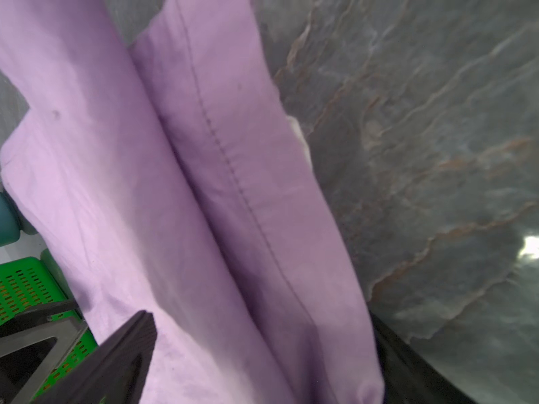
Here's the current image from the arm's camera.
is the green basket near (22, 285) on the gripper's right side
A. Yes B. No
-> B
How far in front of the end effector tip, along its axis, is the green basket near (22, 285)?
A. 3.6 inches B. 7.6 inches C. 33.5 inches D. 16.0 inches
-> B
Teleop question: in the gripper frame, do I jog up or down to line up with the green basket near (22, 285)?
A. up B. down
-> B
